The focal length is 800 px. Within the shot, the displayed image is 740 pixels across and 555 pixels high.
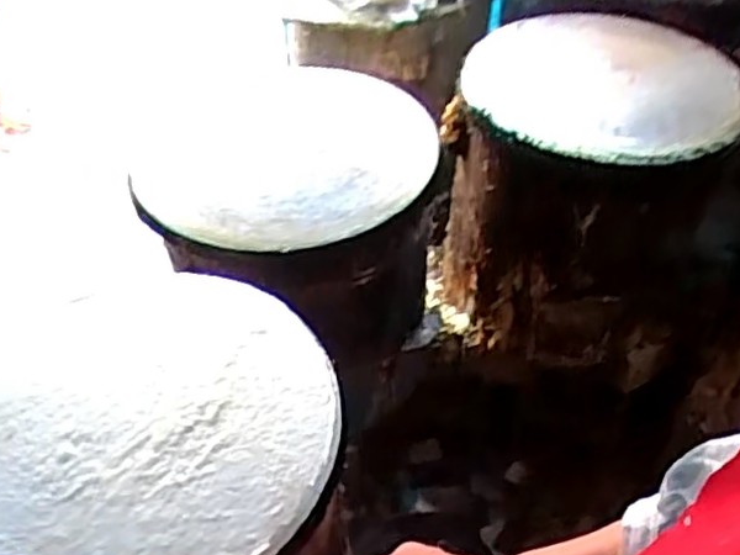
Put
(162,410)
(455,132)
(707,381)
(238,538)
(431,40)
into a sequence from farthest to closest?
(431,40) > (707,381) > (455,132) > (162,410) > (238,538)

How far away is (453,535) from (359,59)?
3.221 feet

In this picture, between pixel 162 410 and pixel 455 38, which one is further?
pixel 455 38

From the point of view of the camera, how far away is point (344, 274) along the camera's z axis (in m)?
0.973

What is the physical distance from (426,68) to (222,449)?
3.482ft

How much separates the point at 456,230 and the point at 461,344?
19.7cm

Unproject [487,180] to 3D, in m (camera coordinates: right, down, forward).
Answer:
(0.171, -0.141, 1.167)

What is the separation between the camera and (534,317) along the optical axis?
126.0cm

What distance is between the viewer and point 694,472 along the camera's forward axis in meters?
0.500

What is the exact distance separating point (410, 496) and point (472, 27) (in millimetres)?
971

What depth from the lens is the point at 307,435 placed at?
0.721m

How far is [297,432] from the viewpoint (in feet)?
2.370

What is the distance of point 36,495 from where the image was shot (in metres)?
0.671

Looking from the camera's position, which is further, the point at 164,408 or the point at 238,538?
the point at 164,408

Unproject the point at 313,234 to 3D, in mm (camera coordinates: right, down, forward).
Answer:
(-65, -49, 924)

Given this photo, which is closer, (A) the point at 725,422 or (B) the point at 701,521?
(B) the point at 701,521

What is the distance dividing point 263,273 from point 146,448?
0.291 meters

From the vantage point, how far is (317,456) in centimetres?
70.8

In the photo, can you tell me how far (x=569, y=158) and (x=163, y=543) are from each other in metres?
0.717

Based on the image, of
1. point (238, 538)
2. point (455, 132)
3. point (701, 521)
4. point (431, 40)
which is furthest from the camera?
point (431, 40)

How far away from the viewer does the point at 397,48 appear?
4.904ft

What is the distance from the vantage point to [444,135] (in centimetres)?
125.6

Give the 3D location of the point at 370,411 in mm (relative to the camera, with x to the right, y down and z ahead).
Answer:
(1, 204, 1207)
